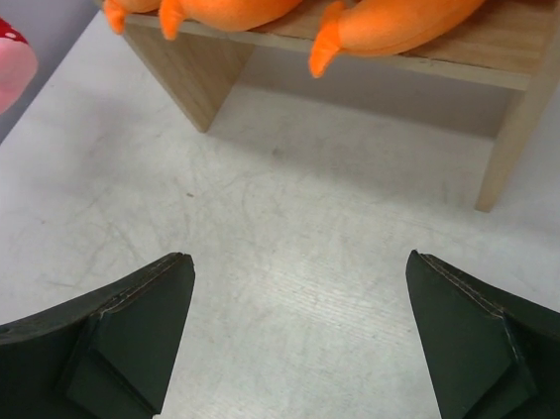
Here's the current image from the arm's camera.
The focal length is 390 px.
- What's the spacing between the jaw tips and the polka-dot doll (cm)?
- ~41.5 cm
